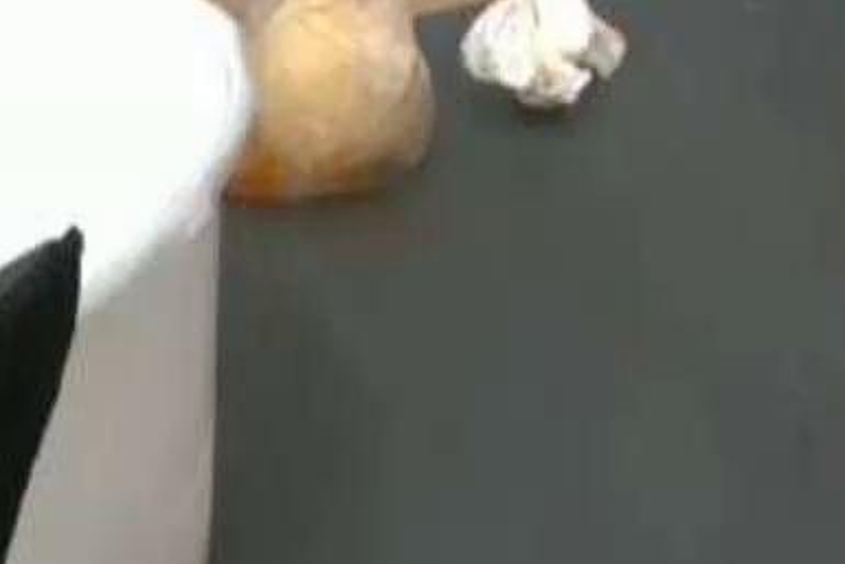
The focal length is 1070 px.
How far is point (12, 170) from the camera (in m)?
0.304
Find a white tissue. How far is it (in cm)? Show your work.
Position in the image: (538, 40)
Edges: (497, 0), (581, 93)
Size in pixels = √((581 − 497)² + (93 − 0)²) = 125 px
True size ≈ 4.9 cm
Distance from the camera = focal length × true size / size in pixels = 1070 × 4.9 / 125 = 41.9 cm
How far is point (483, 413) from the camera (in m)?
0.301
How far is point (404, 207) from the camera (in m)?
0.396
